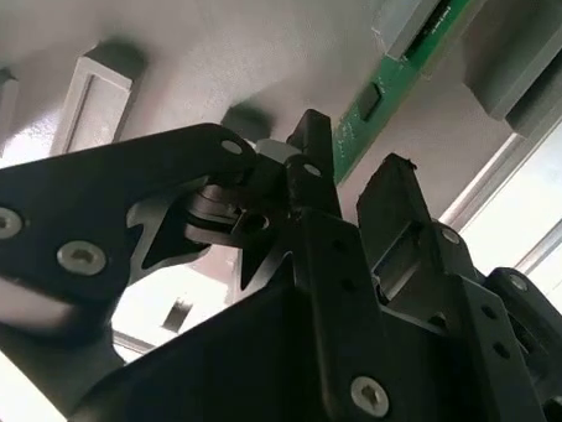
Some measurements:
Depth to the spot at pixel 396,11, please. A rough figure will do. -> 0.14 m
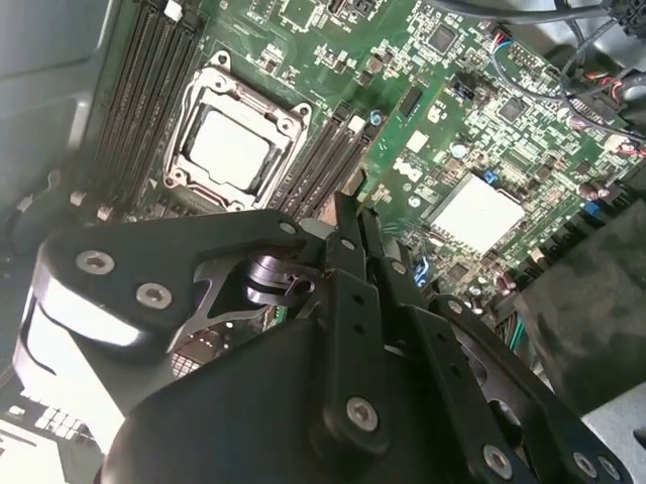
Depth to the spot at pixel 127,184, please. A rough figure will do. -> 0.29 m
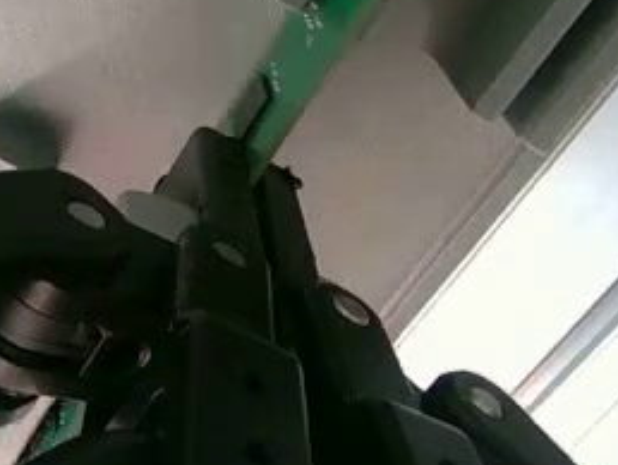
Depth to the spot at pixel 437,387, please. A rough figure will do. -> 0.13 m
